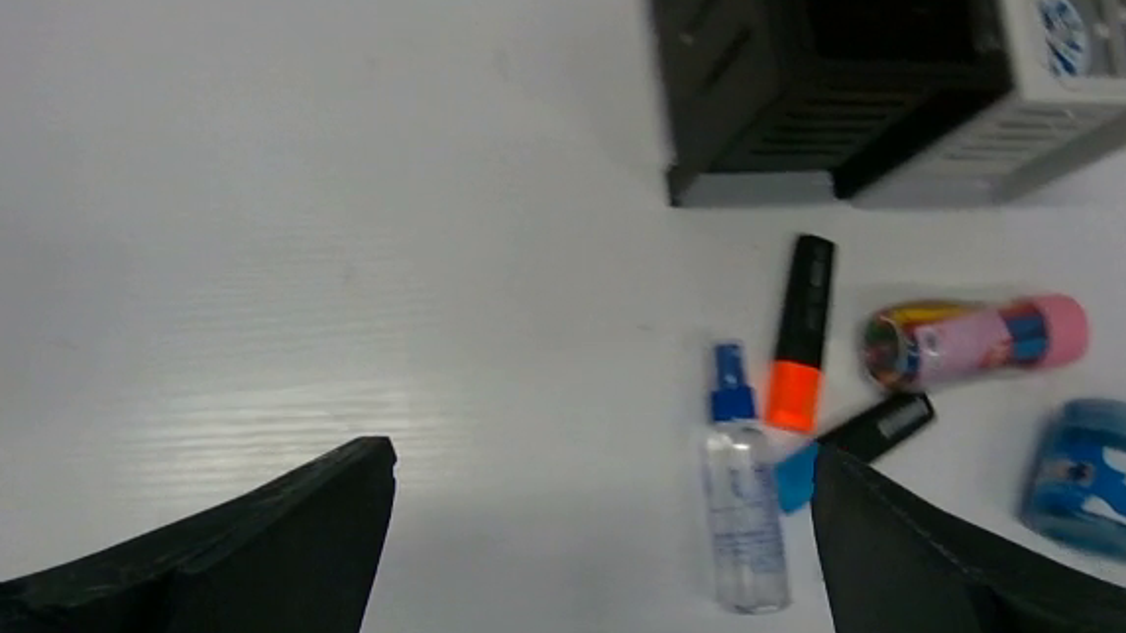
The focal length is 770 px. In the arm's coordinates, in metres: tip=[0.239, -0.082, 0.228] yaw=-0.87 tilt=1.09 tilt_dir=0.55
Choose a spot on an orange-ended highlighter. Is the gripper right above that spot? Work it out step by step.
Orange-ended highlighter: at (796, 376)
Spot straight below the gripper: (487, 494)
Gap right in the image: about 0.151 m
Gap up in the image: about 0.061 m
Image right, in the arm's axes = (cos(yaw), sin(yaw)) = (cos(-0.87), sin(-0.87)) = (0.645, -0.764)
Image up, in the arm's axes = (-sin(yaw), cos(yaw)) = (0.764, 0.645)
Move = gap right * image right + gap up * image up = 0.151 * (0.645, -0.764) + 0.061 * (0.764, 0.645) = (0.144, -0.076) m
New position = tip + move = (0.239, -0.082) + (0.144, -0.076) = (0.383, -0.158) m
Distance to move = sqrt(0.144^2 + (-0.076)^2) = 0.163 m
Lined up (within 0.02 m)? 0.163 >= 0.02, so no
